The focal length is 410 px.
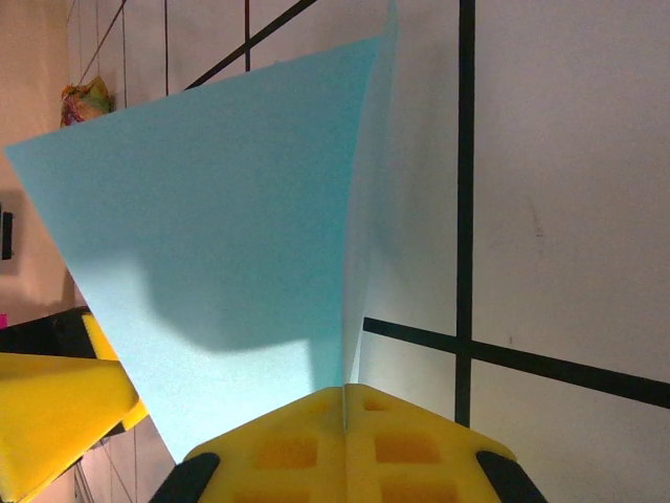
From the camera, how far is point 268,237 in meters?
0.119

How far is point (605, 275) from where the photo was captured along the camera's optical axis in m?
0.070

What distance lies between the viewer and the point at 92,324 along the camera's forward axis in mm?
201

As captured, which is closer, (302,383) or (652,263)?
(652,263)

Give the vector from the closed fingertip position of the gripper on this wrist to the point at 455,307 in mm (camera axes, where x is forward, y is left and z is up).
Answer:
(0, -25, 23)

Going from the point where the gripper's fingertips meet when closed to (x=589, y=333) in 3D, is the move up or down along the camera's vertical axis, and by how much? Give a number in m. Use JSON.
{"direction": "up", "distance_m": 0.021}

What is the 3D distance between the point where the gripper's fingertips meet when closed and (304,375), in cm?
3.7

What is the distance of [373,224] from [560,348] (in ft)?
0.182

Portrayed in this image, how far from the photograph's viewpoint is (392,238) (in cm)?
10.7

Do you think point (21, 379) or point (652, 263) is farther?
point (21, 379)

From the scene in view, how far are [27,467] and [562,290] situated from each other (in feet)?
0.468

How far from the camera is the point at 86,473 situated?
549mm

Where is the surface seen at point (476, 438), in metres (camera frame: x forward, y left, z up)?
(0.066, -0.023, -0.029)

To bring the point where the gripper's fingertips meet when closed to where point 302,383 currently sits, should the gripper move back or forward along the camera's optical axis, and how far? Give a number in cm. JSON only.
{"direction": "forward", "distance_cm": 3.6}

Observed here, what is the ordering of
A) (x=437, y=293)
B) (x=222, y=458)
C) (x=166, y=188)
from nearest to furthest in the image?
1. (x=222, y=458)
2. (x=437, y=293)
3. (x=166, y=188)

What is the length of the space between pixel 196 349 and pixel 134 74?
249 millimetres

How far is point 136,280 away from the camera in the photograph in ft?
0.416

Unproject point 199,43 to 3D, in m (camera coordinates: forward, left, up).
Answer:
(0.201, 0.066, 0.104)

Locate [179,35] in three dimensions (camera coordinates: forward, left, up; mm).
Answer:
(222, 84, 120)

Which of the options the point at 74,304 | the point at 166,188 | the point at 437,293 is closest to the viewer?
the point at 437,293

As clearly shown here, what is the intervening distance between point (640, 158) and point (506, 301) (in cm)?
3.4

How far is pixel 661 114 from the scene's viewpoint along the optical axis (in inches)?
2.49

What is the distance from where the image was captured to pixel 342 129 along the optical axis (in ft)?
0.368

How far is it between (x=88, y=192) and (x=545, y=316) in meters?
0.122

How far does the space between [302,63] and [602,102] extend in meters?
0.071

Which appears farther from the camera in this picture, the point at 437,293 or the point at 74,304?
the point at 74,304

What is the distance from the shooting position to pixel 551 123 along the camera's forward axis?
7.6 centimetres
